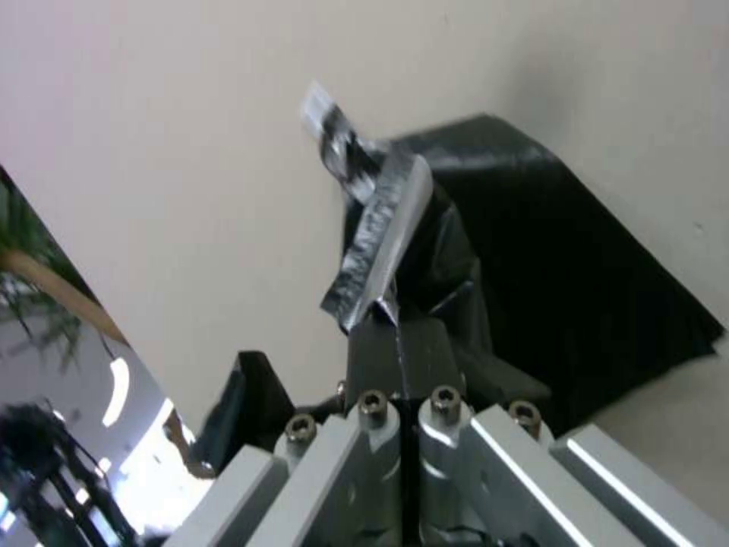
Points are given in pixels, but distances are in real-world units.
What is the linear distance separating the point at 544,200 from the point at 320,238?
11.55 inches

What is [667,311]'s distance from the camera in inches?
12.83

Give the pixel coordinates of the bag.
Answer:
(380, 228)

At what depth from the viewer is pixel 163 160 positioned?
627 mm

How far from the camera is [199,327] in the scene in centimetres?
67.5

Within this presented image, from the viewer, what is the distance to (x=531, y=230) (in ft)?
1.201

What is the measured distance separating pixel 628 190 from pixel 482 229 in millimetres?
145

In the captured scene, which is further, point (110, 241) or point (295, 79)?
point (110, 241)

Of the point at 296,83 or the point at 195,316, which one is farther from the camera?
the point at 195,316

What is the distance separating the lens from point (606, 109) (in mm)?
359

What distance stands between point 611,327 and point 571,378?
6.7 cm

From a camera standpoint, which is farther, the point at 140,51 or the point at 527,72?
the point at 140,51

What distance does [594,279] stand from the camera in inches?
13.84

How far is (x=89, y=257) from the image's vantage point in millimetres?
790

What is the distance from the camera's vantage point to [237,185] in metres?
0.568

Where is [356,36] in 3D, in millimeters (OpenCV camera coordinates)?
(-11, -215, 440)

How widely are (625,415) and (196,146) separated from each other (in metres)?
0.657

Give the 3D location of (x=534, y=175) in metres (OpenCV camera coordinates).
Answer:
(0.160, -0.071, 0.348)
